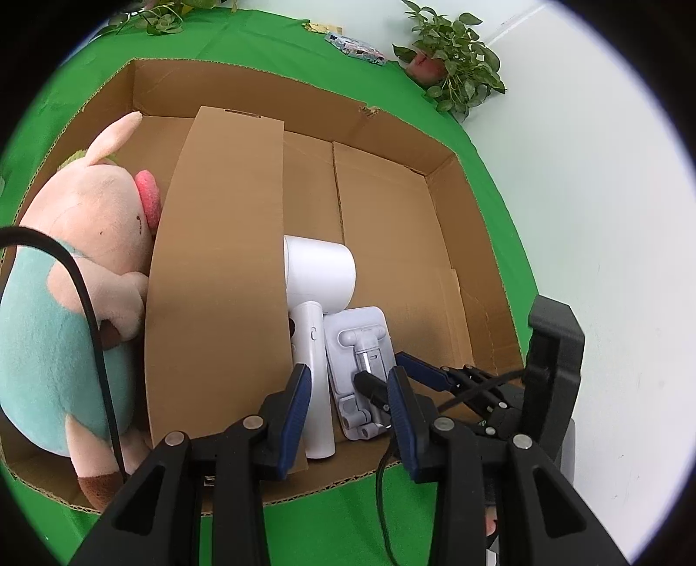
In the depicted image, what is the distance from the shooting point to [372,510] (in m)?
0.208

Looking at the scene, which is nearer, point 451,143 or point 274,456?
point 274,456

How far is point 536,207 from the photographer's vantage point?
63.1 cm

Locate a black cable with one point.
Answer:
(91,321)

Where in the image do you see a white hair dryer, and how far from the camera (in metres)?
(320, 277), 0.195 metres

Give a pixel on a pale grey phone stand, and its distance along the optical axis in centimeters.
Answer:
[361,331], 22.8 centimeters

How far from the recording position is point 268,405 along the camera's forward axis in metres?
0.087

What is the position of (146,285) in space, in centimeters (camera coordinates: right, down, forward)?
(-11.1, -0.9, 11.5)

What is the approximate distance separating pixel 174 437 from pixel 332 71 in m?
0.718

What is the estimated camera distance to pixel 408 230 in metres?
0.350

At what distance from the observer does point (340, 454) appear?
177 mm

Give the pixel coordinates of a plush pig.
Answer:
[87,244]

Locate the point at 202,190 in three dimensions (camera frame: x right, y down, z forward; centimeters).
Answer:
(-9.9, -7.5, 14.9)

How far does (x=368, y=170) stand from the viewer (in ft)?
1.144

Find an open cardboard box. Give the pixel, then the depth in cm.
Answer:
[474,244], 34.9 cm

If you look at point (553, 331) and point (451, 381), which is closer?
point (553, 331)

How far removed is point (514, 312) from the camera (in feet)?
1.602

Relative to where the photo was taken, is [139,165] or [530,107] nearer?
[139,165]

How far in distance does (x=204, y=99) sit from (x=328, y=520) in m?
0.469

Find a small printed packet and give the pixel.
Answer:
[356,48]

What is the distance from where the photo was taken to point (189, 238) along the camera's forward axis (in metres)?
0.136

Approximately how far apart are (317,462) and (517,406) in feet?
0.468

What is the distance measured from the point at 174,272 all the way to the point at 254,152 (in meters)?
0.120
